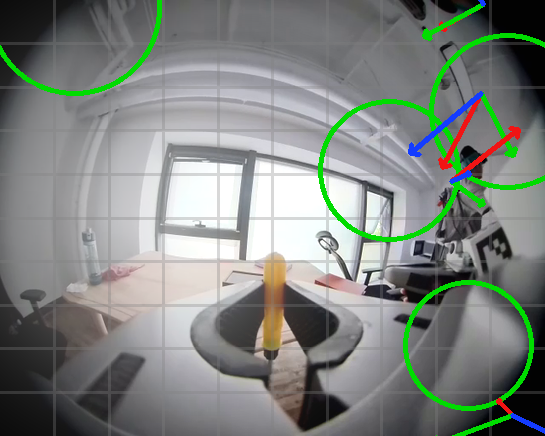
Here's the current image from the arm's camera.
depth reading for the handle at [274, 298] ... 0.1 m
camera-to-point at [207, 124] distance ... 0.9 m
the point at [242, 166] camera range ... 1.3 m
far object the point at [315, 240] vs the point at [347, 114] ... the point at [315, 240]
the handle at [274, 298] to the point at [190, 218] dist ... 1.4 m
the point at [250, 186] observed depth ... 1.3 m
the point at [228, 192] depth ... 1.3 m
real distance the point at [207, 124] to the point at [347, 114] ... 1.3 m
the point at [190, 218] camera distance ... 1.2 m
